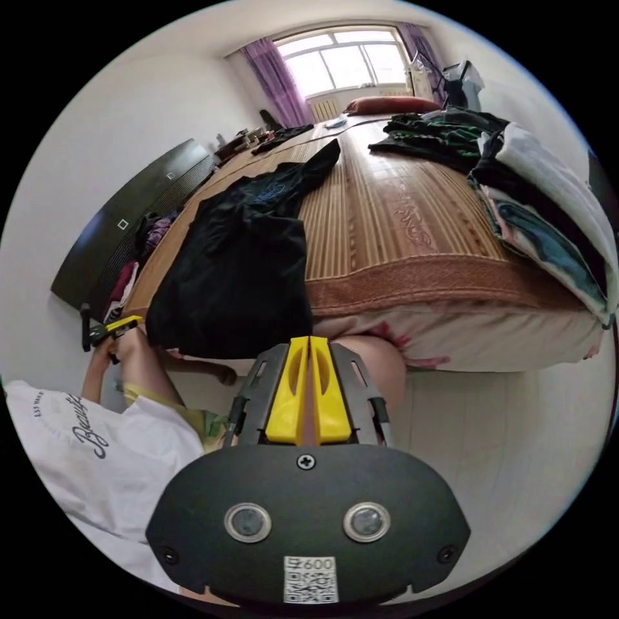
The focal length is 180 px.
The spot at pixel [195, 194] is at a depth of 141.9cm.
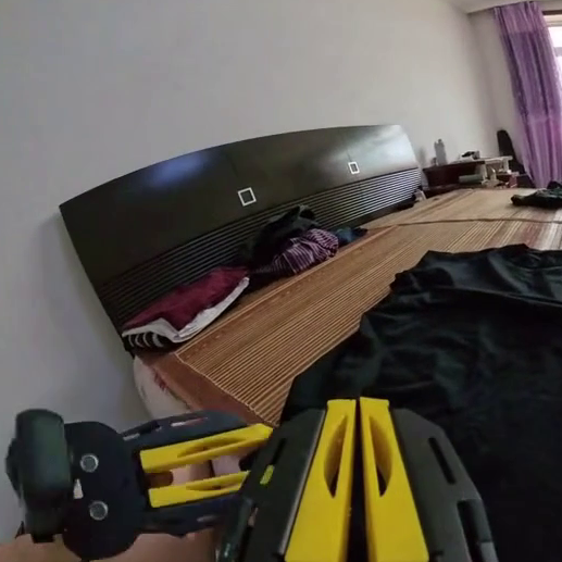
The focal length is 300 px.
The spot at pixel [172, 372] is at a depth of 78.7cm.
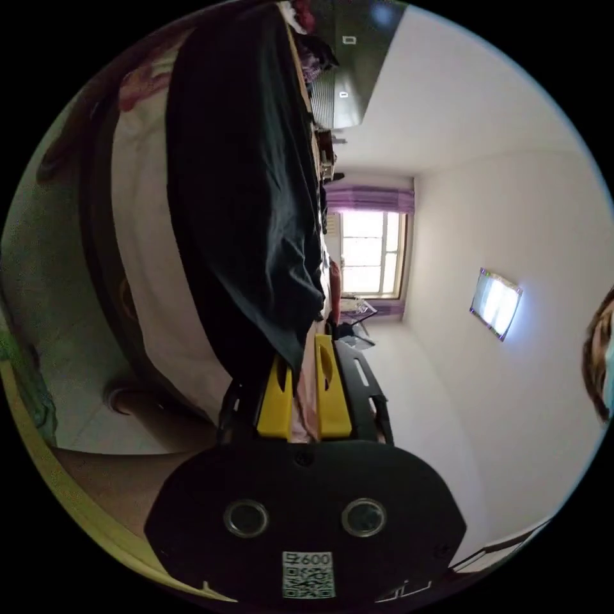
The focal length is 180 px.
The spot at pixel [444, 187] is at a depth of 278.9cm.
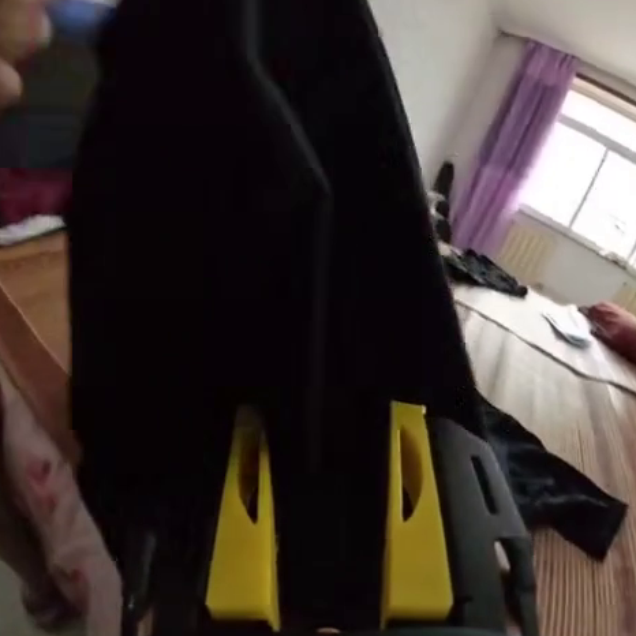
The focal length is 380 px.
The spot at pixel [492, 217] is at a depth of 480.2cm.
